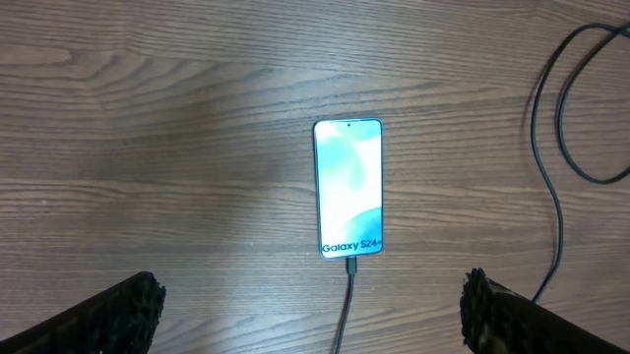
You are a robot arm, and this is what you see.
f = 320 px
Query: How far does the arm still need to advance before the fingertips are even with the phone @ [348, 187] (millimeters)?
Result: Close to 245 mm.
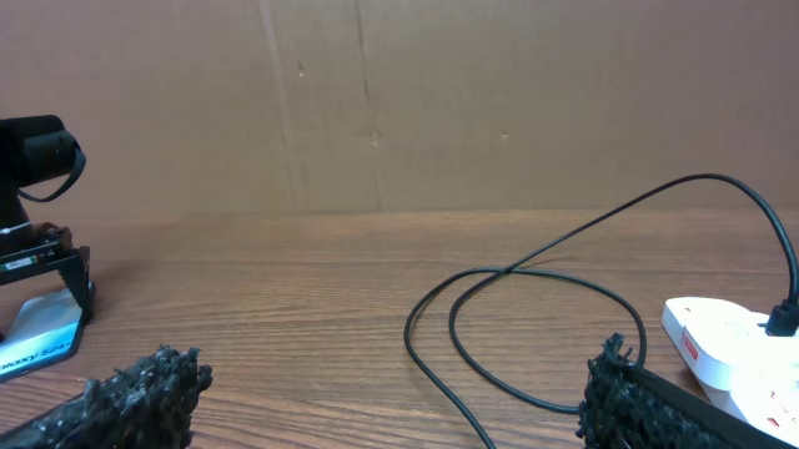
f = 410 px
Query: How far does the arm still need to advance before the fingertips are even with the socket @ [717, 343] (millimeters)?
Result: Close to 142 mm.
